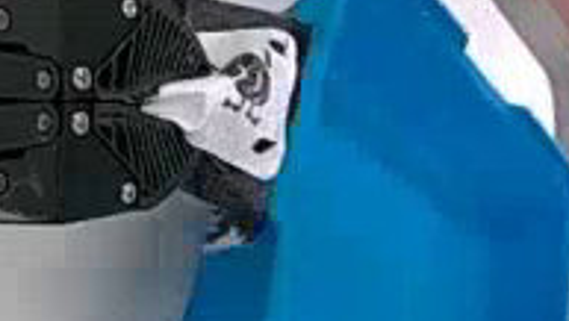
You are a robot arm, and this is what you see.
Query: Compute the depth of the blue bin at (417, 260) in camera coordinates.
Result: 17.1 inches
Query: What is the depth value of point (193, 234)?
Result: 12.1 inches
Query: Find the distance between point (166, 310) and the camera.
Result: 11.5 inches
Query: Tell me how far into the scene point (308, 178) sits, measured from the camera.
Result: 14.3 inches
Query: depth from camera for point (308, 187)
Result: 14.2 inches
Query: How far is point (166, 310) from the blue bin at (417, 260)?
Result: 7.8 inches
